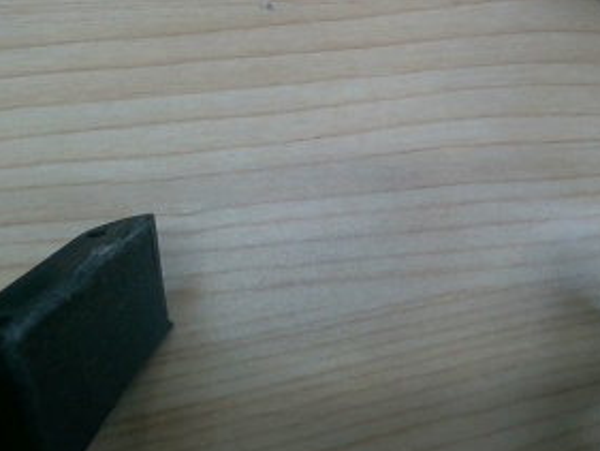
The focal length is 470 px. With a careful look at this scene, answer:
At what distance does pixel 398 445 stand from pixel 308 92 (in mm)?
87

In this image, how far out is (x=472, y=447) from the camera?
8.5cm

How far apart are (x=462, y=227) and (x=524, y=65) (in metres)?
0.055

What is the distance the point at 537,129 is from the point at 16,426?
4.71 inches

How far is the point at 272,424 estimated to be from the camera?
9.1cm

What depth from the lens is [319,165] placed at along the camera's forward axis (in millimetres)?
114

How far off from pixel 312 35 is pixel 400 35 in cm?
2.5

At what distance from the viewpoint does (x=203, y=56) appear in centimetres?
13.1

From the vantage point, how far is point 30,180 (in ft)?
0.387

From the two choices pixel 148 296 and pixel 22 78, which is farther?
pixel 22 78

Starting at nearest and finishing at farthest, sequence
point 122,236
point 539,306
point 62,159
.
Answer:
point 122,236
point 539,306
point 62,159

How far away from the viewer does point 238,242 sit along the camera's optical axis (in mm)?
107

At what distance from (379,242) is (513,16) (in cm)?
8.4

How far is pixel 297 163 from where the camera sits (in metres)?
0.115

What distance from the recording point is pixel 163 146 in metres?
0.120

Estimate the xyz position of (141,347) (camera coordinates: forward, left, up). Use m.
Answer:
(0.079, 0.026, -0.020)

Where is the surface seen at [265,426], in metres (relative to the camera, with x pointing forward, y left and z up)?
(0.091, 0.006, -0.039)

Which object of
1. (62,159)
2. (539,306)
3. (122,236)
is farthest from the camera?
(62,159)

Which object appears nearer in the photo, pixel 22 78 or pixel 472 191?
pixel 472 191

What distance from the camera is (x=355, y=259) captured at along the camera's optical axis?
103mm

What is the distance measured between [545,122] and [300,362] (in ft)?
0.281

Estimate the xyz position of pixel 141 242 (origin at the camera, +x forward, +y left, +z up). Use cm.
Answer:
(7.8, 2.5, -0.3)

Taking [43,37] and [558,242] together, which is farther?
[43,37]
